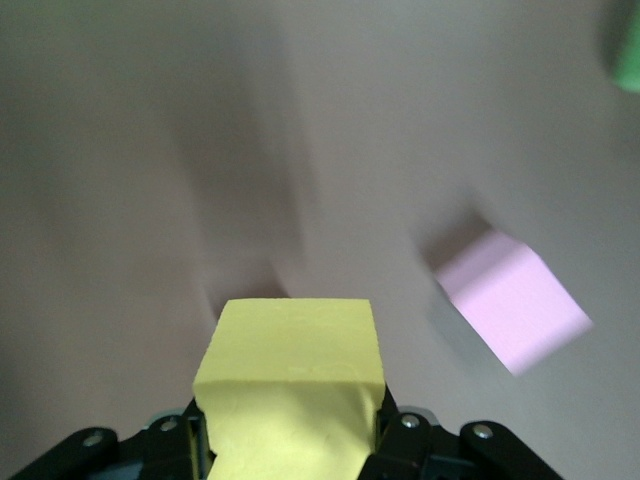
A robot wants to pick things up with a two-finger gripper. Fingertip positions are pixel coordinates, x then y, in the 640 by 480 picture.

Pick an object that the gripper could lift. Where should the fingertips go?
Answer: [[456, 331], [551, 262]]

